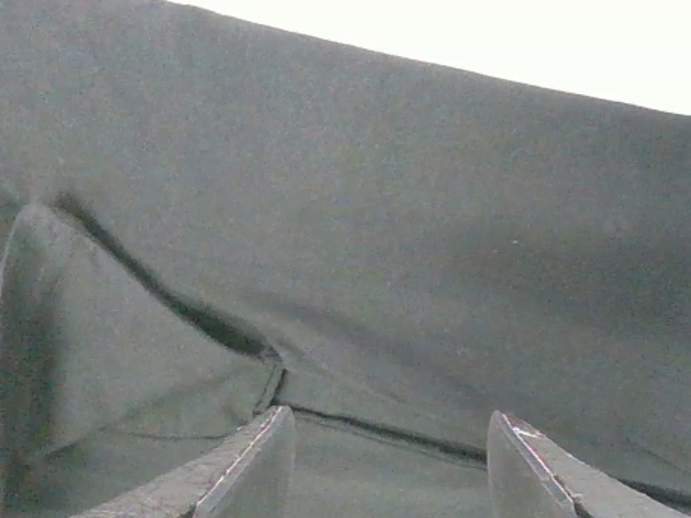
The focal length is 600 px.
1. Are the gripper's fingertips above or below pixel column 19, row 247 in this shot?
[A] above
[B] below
B
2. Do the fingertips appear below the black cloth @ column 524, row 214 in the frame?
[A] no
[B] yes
B
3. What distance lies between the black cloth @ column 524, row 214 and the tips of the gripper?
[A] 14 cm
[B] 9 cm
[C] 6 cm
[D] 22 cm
B
